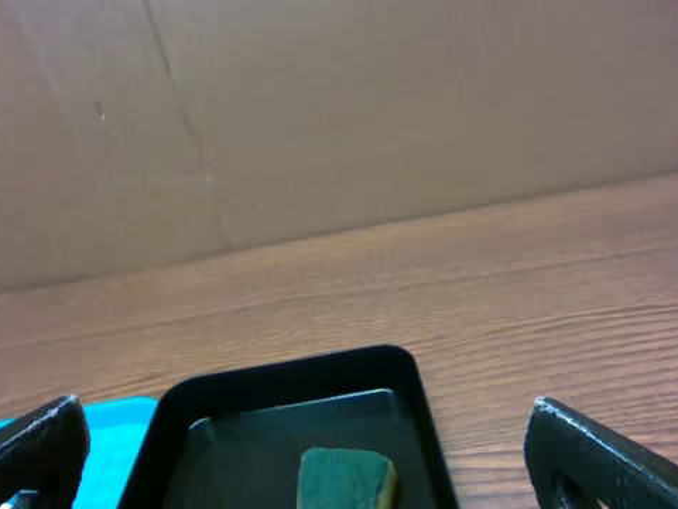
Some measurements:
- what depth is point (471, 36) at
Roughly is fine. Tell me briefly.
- Somewhere near 21 in.
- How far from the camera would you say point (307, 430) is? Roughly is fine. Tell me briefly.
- Around 13 in.
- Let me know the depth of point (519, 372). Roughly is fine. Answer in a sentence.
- That's 14 in.
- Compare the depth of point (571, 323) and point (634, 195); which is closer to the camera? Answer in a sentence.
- Point (571, 323) sits closer.
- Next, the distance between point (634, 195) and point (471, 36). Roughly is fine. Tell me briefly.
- ~11 in
